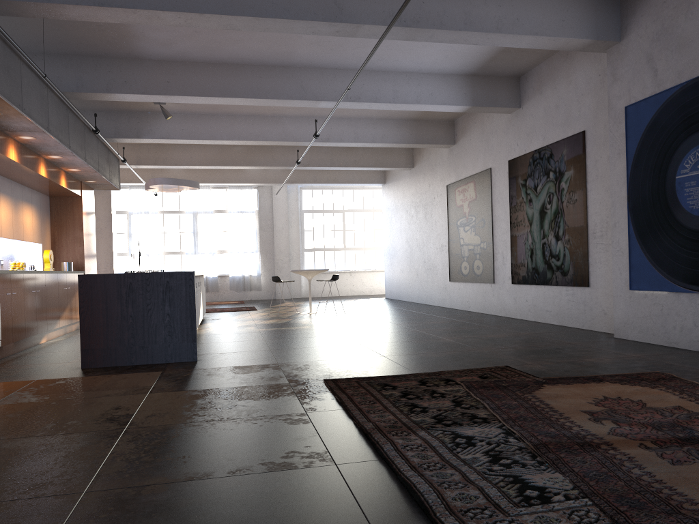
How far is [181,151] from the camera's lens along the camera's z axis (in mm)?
14143

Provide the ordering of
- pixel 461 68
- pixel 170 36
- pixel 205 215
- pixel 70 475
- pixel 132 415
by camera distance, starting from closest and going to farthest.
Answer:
pixel 70 475, pixel 132 415, pixel 170 36, pixel 461 68, pixel 205 215

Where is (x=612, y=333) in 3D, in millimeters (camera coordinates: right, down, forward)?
(3007, 745, 7655)

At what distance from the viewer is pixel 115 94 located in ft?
27.7

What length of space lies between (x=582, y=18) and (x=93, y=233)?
974 cm

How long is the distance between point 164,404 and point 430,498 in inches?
104

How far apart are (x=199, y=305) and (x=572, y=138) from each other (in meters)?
6.35

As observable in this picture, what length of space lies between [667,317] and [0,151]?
7841 millimetres

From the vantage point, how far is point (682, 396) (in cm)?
394

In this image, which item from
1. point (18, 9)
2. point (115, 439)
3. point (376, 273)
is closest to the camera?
point (115, 439)

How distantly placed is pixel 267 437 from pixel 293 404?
80cm

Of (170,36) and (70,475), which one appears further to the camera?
(170,36)

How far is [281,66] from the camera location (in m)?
8.94

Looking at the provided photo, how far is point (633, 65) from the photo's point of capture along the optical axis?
6.82 meters

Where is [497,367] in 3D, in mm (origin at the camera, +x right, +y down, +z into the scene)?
(1082, 817, 5354)

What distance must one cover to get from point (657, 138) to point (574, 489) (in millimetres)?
5175

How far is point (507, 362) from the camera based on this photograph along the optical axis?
18.7 ft

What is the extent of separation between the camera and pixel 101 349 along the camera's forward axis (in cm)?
621

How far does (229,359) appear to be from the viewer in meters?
6.45

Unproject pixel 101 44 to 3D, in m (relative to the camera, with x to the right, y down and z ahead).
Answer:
(-3.57, -3.02, 7.88)

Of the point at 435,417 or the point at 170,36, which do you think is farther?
the point at 170,36

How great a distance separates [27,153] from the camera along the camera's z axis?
8192mm
